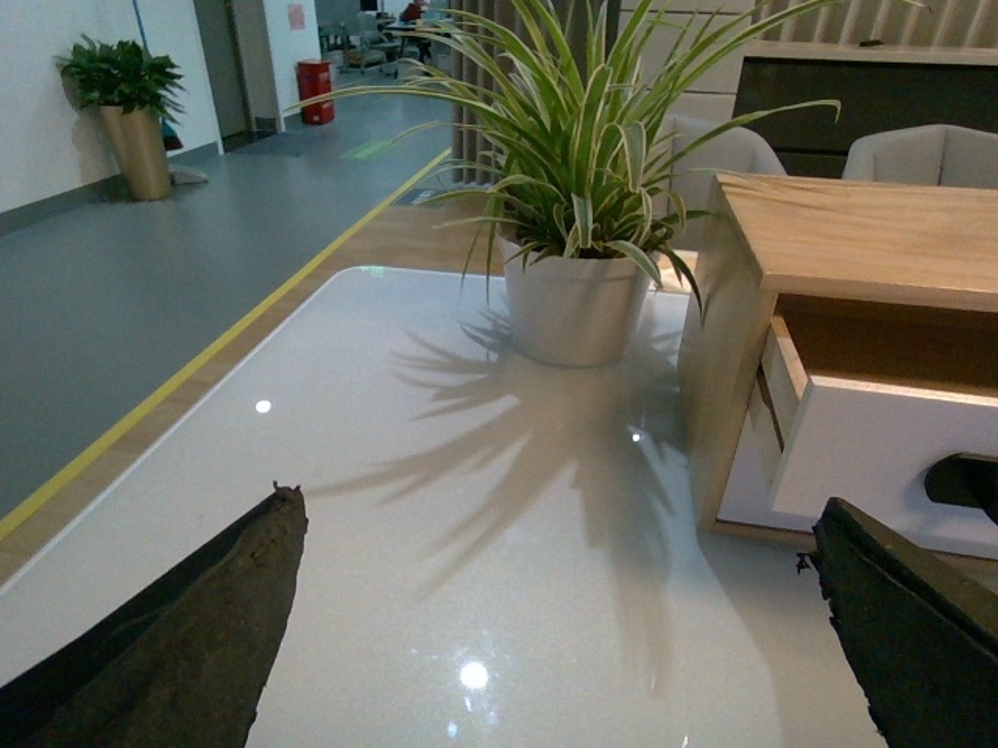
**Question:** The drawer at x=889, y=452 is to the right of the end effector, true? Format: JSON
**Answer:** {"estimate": true}

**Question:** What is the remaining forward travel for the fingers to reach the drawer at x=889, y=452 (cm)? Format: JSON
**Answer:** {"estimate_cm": 15.7}

